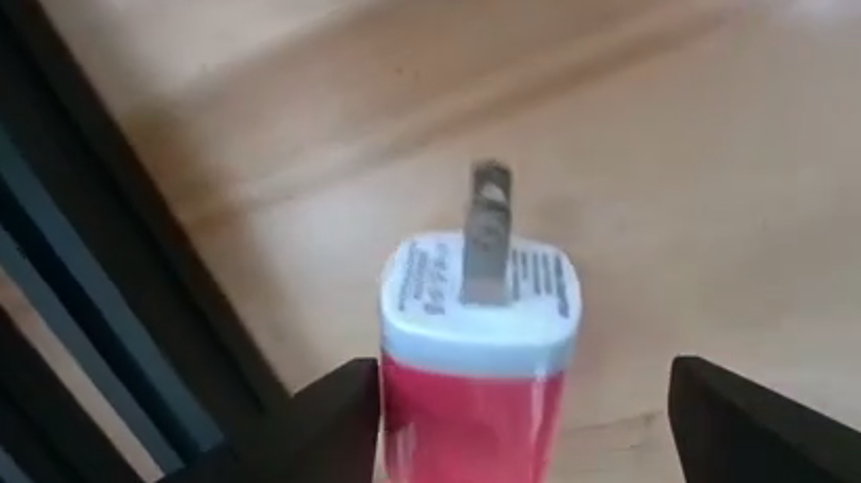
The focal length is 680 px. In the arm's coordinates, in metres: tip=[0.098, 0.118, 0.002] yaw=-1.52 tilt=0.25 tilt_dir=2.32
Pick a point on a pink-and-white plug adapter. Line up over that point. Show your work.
Pink-and-white plug adapter: pixel (477, 297)
Where the gripper would land: (530, 381)
Error right in the picture ~ -0.009 m
Error up in the picture ~ 0.014 m
Picture right, in the arm's axes = (cos(yaw), sin(yaw)) = (cos(-1.52), sin(-1.52)) = (0.051, -0.999)
Picture up, in the arm's axes = (-sin(yaw), cos(yaw)) = (0.999, 0.051)
Move = error right * picture right + error up * picture up = -0.009 * (0.051, -0.999) + 0.014 * (0.999, 0.051) = (0.014, 0.010) m
New position = tip + move = (0.098, 0.118) + (0.014, 0.010) = (0.112, 0.128) m
Distance to move = sqrt(0.014**2 + 0.010**2) = 0.017 m
Lined up before the move (within 0.02 m)? 0.017 < 0.02, so yes
